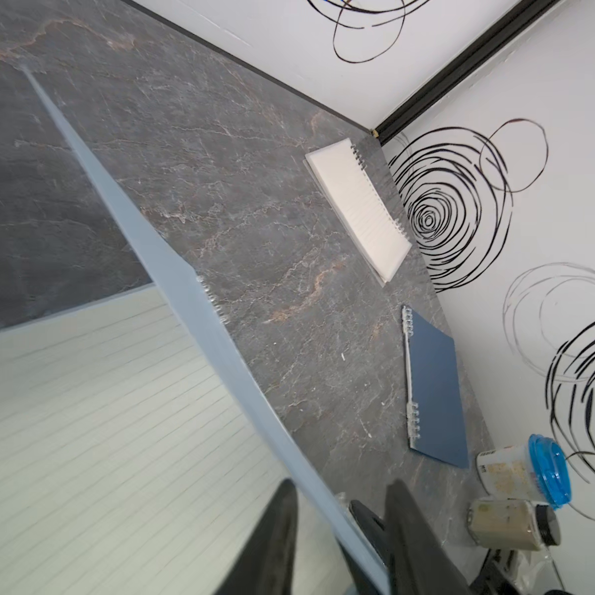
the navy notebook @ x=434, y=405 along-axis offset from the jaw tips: 12 in.
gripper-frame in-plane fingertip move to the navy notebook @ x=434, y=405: 5 in right, 11 in down.
